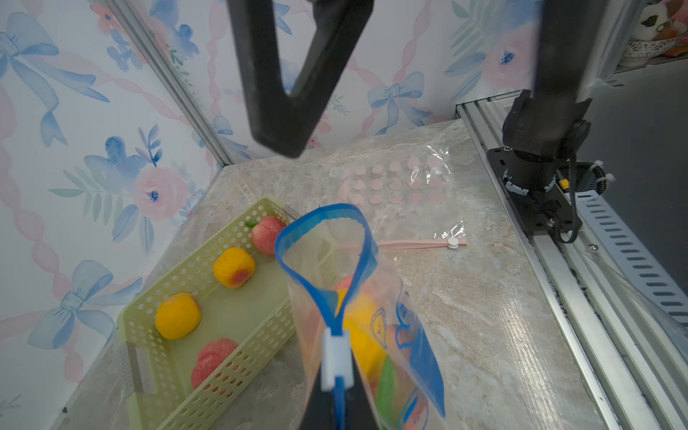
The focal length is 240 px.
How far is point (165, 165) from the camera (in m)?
0.614
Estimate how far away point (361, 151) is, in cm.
61.0
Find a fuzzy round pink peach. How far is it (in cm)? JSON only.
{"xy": [263, 235], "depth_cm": 43.4}
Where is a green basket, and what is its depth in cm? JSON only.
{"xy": [247, 314], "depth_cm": 40.0}
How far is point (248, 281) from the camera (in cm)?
44.2
